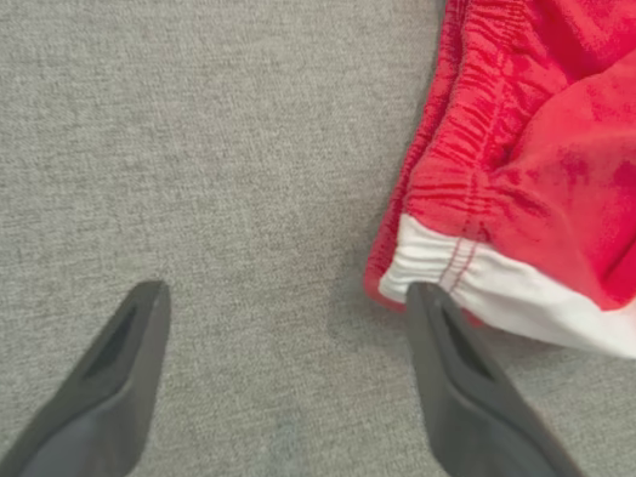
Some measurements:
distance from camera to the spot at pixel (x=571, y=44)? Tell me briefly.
Approximately 0.210 metres.

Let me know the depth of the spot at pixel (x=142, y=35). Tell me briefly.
I'd estimate 0.182 metres.

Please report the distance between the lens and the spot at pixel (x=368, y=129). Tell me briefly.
Looks like 0.198 metres.

